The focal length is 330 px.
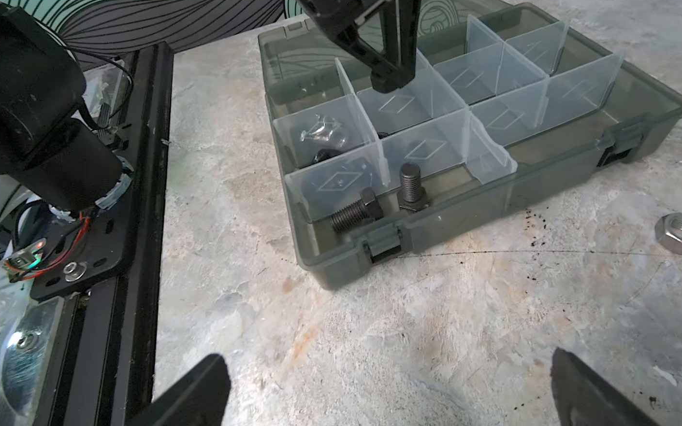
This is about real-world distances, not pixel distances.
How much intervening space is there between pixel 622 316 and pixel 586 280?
2.6 cm

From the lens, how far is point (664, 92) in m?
0.208

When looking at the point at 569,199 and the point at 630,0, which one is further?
the point at 630,0

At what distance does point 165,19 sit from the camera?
0.526 m

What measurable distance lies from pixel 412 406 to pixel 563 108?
251 millimetres

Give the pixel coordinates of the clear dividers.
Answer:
[511, 116]

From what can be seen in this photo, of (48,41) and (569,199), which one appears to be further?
(48,41)

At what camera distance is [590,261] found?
0.207 m

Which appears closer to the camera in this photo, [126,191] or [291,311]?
[291,311]

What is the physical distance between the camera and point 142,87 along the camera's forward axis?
472 millimetres

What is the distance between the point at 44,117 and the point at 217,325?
0.188m

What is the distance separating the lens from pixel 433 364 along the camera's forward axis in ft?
0.657

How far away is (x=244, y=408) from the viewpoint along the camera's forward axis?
217mm

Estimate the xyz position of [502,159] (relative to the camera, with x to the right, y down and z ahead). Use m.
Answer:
(0.109, -0.034, 0.205)

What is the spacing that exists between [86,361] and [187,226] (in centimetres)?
10.7

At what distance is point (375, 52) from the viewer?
0.196m

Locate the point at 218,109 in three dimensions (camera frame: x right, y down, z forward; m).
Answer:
(-0.145, -0.119, 0.409)

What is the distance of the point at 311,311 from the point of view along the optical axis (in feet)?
0.785
